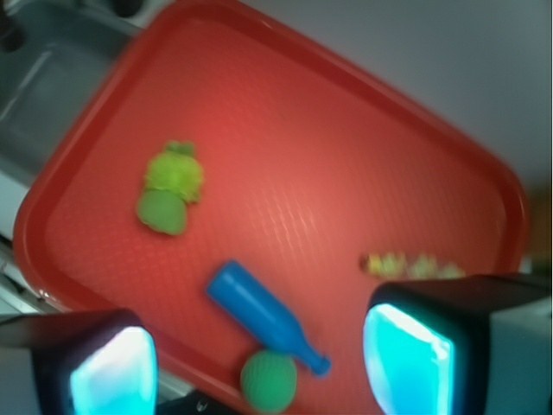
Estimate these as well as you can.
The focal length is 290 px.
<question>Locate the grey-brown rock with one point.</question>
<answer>not in the image</answer>
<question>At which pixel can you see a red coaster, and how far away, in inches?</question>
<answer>can't see any red coaster</answer>
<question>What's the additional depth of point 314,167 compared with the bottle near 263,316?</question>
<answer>1.8 inches</answer>
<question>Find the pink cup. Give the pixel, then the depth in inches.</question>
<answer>not found</answer>
